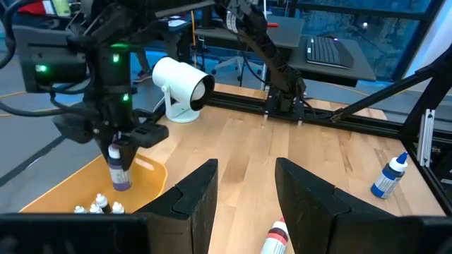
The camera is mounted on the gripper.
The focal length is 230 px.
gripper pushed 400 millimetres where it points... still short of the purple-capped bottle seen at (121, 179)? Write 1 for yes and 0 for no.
0
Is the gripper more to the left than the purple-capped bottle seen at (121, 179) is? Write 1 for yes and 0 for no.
0
